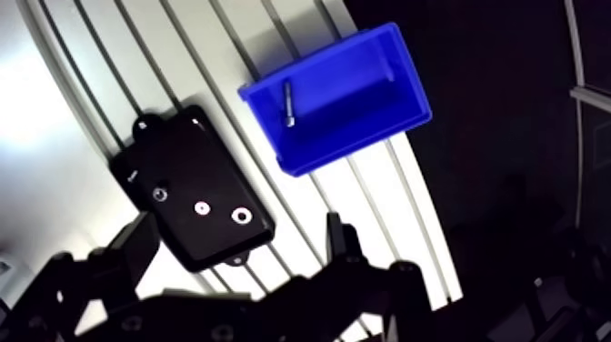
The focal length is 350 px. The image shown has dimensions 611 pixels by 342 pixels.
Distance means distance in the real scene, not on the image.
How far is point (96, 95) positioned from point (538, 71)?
165.5 cm

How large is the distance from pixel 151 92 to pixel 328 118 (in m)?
0.215

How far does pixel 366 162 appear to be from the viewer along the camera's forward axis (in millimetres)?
421

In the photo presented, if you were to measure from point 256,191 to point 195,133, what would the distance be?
0.348 feet

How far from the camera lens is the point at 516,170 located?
1467 mm

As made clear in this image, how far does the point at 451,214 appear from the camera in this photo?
153.9 centimetres

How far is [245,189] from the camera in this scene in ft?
1.383

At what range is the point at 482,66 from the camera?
4.139 ft

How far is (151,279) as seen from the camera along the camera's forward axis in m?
0.492

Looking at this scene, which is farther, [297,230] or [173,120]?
[297,230]

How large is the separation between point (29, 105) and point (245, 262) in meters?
0.388

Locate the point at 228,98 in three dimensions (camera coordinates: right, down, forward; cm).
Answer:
(-8.4, -9.4, 38.8)

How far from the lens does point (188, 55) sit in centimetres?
36.5

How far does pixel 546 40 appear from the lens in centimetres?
120.1

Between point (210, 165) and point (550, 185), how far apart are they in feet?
5.899

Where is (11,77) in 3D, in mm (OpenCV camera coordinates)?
(-411, -145, 349)

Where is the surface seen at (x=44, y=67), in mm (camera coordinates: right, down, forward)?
(-338, -148, 347)

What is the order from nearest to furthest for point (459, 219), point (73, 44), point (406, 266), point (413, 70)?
1. point (406, 266)
2. point (413, 70)
3. point (73, 44)
4. point (459, 219)

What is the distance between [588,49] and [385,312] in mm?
1860

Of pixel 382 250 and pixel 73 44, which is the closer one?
pixel 73 44

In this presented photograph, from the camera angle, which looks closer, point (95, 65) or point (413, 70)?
point (413, 70)

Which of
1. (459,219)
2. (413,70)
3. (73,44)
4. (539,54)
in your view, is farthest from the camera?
(459,219)

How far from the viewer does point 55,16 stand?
1.087 feet
